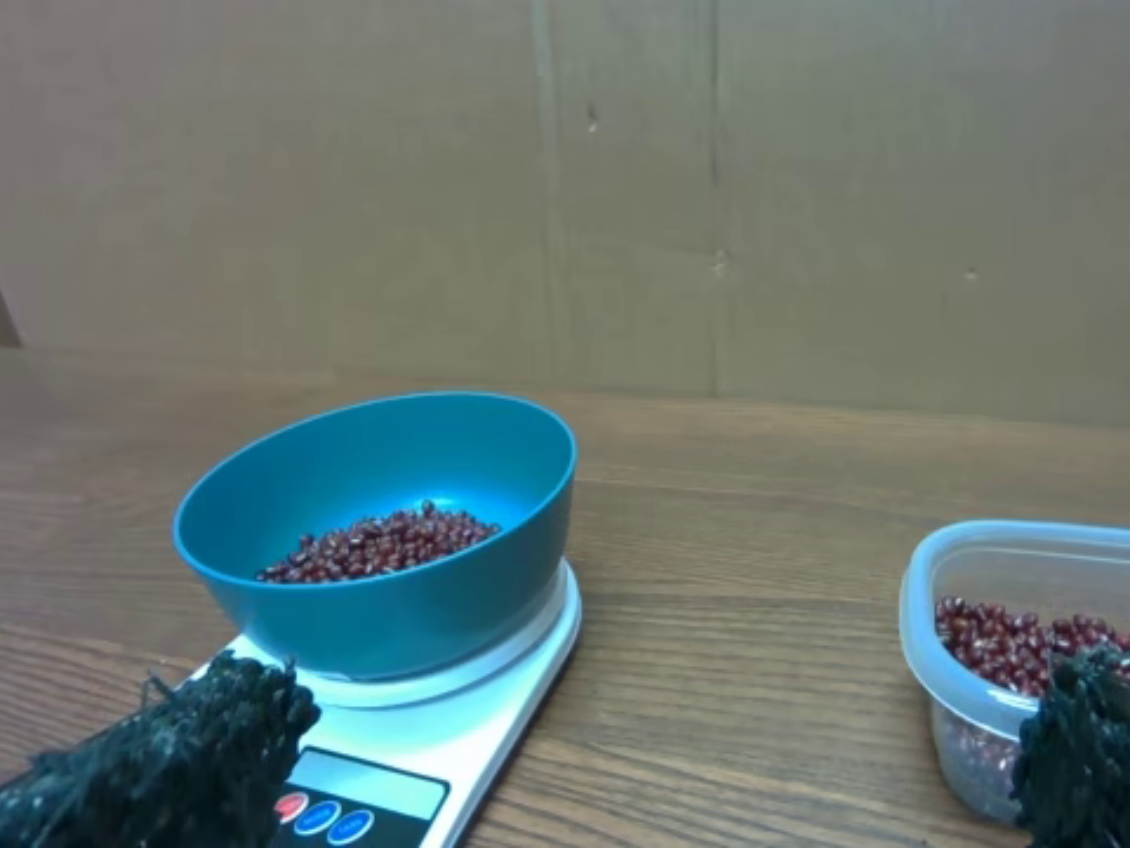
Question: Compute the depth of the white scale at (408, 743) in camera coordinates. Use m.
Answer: 0.298

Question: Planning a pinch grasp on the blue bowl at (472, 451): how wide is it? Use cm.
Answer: 13.5

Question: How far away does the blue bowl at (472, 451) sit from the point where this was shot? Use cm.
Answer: 40.7

